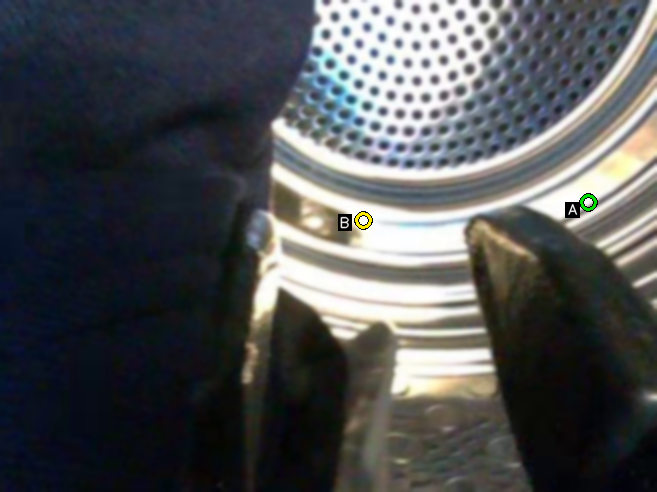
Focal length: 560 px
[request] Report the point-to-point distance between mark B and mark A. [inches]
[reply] About 6.9 in.
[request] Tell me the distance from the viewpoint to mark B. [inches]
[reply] About 18.2 in.
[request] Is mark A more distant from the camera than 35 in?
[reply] No.
